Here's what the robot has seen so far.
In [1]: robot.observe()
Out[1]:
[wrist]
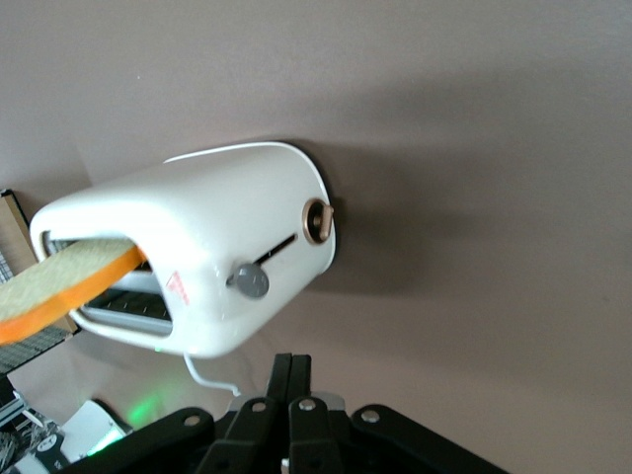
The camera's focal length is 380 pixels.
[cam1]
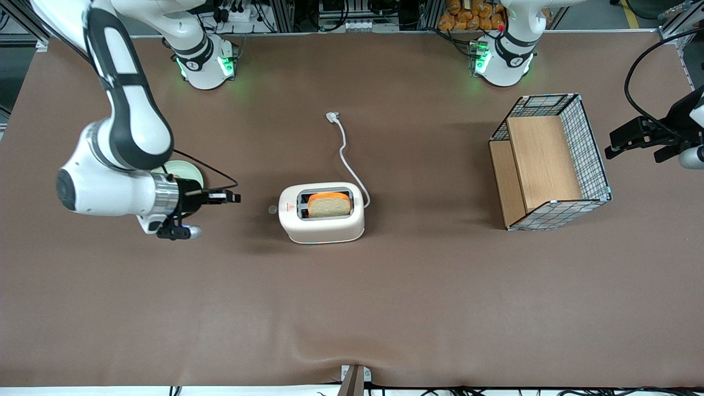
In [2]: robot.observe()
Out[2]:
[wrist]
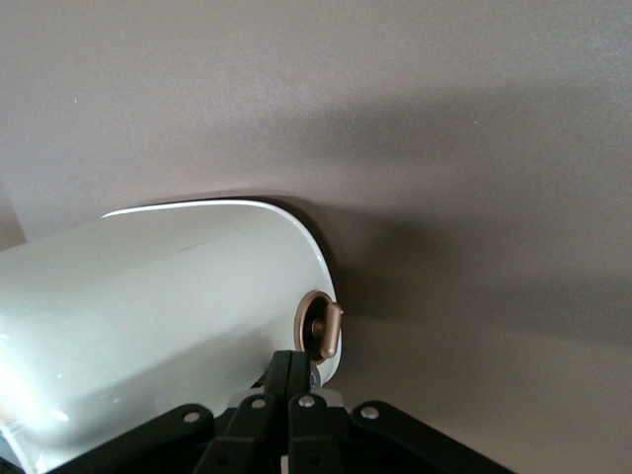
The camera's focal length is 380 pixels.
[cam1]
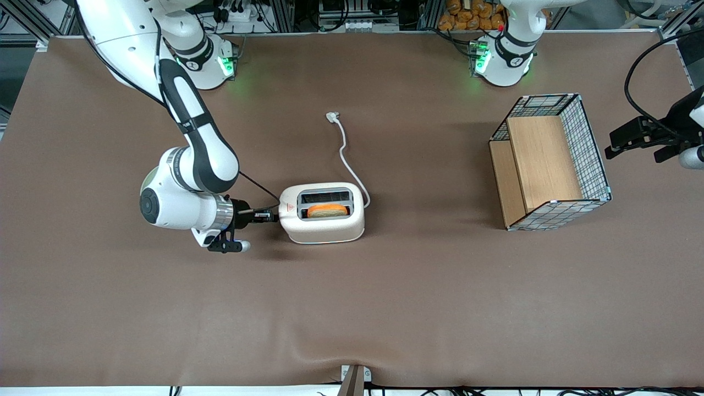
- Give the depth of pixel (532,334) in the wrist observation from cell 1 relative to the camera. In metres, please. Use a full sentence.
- The range from the camera to pixel (532,334) in the wrist observation from cell 1 is 0.308 m.
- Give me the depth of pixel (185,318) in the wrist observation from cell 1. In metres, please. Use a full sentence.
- In camera coordinates, pixel (185,318) in the wrist observation from cell 1 has a depth of 0.252 m.
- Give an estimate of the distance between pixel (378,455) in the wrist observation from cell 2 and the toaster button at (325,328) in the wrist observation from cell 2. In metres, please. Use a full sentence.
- The distance of pixel (378,455) in the wrist observation from cell 2 from the toaster button at (325,328) in the wrist observation from cell 2 is about 0.105 m.
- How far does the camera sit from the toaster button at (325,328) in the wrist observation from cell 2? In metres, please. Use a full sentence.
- From the lens, the toaster button at (325,328) in the wrist observation from cell 2 is about 0.201 m away.
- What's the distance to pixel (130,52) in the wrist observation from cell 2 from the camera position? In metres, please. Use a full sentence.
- The depth at pixel (130,52) in the wrist observation from cell 2 is 0.259 m.
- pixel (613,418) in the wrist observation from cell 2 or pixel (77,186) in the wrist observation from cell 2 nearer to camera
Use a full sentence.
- In the depth comparison of pixel (613,418) in the wrist observation from cell 2 and pixel (77,186) in the wrist observation from cell 2, the closer one is pixel (613,418) in the wrist observation from cell 2.
